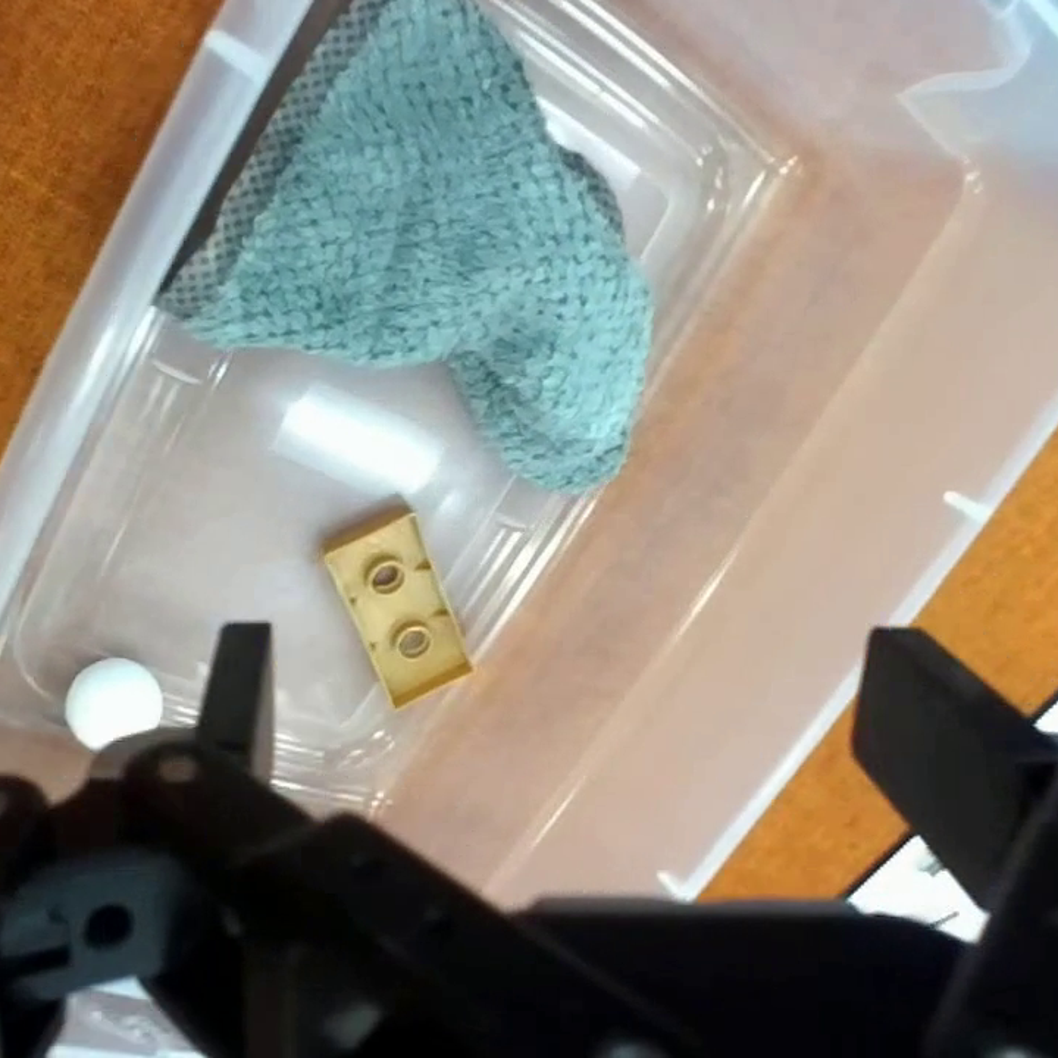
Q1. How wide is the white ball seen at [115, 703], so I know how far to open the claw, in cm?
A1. approx. 3.8 cm

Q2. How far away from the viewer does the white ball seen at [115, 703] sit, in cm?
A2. approx. 41.8 cm

